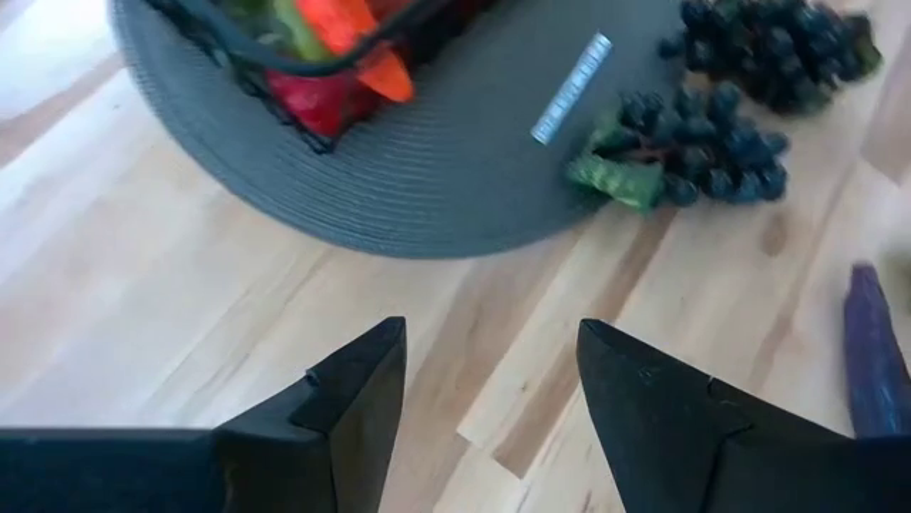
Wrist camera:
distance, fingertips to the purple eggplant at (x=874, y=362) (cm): 29
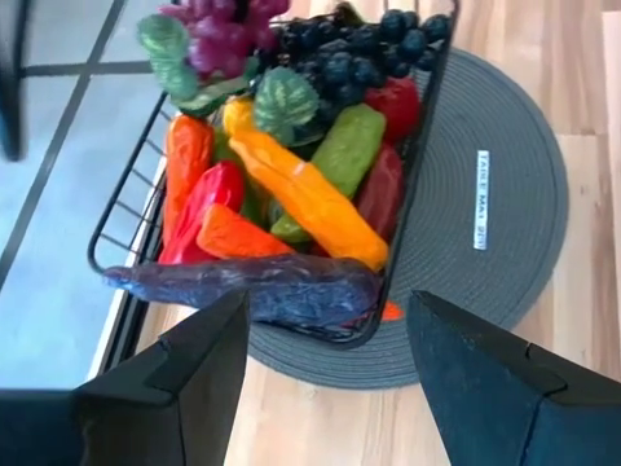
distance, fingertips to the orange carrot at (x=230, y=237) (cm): 17
